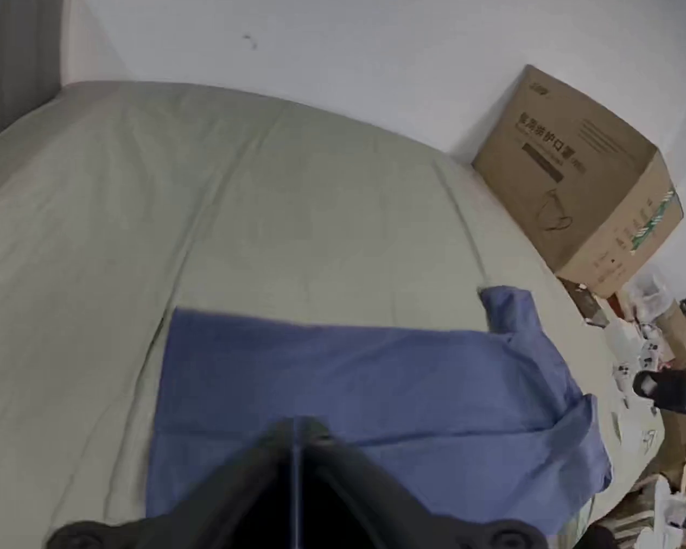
Along the optical axis, what's the offset from the point at (103, 408) to the point at (310, 270)?
Answer: ~8.0in.
Along the viewing direction, how far away is the point at (253, 170)?
Answer: ~19.7in.
Say the depth of the point at (81, 291).
Answer: ~9.4in.
Compare the point at (64, 493) with the point at (150, 328): which one is closer to the camera?
Answer: The point at (64, 493).
Along the viewing direction, how far away is the point at (191, 391)?
Answer: ~9.0in.
Measure how far the point at (103, 408) and the point at (191, 391) are from each other.
Answer: ~3.2in.
